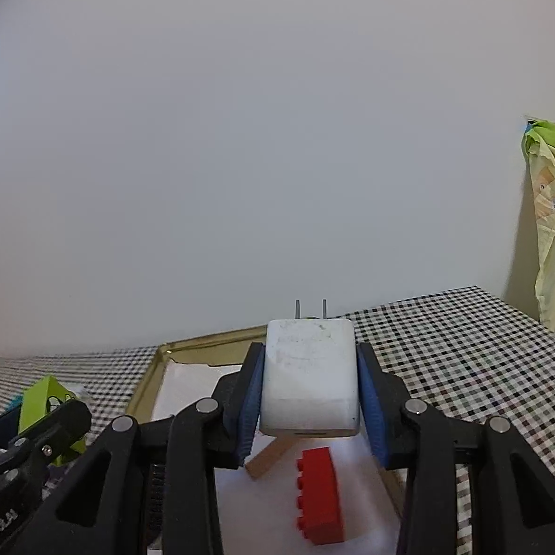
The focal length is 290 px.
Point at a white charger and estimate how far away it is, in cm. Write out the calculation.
Pixel: (310, 377)
Edge pixels: (263, 377), (357, 377)
Apparent size = 357 − 263 = 94 px
True size ≈ 3.5 cm
Depth = focal length × true size / apparent size = 290 × 3.5 / 94 = 10.8 cm
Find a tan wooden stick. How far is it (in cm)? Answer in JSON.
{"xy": [269, 457], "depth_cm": 18.8}
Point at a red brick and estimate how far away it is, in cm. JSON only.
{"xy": [319, 497], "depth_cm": 13.1}
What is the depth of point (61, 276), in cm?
36.1
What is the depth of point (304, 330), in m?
0.116
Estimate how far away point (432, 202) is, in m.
0.401
